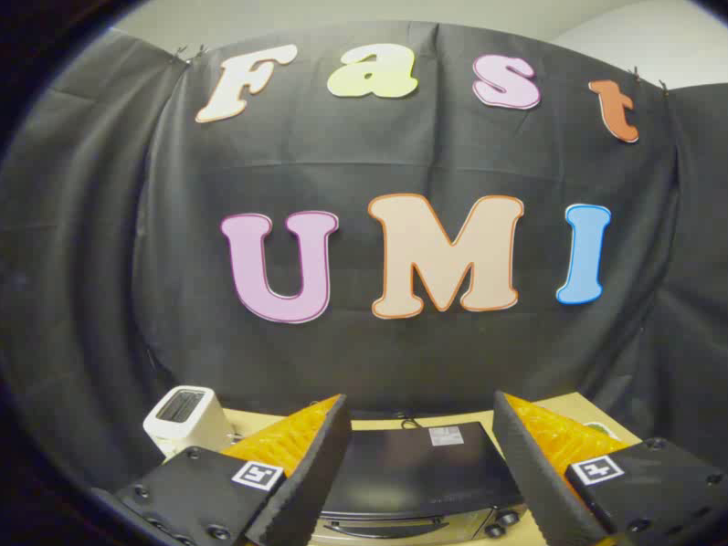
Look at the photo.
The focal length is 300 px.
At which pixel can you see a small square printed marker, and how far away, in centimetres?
<257, 475>, 6.6 cm

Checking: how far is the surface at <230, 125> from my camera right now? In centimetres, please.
64.6 cm

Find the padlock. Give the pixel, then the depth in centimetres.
not in the image

